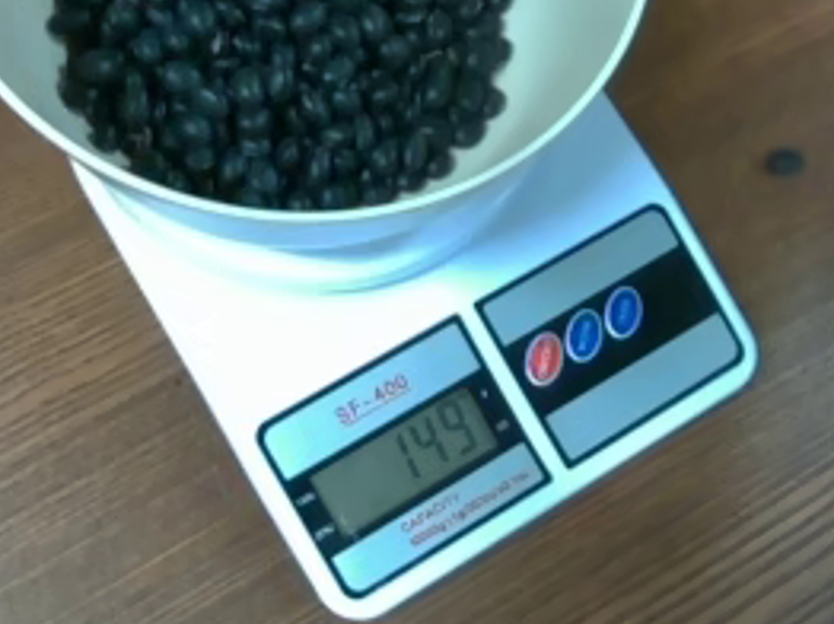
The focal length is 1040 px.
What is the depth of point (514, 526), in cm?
29.6
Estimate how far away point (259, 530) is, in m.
0.302
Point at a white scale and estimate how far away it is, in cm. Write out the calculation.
Location: (431, 399)
Edge pixels: (209, 402), (646, 153)
Apparent size = √((646 - 209)² + (402 - 153)²) = 503 px
True size ≈ 15.1 cm
Depth = focal length · true size / apparent size = 1040 · 15.1 / 503 = 31.2 cm
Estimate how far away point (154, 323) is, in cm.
31.0
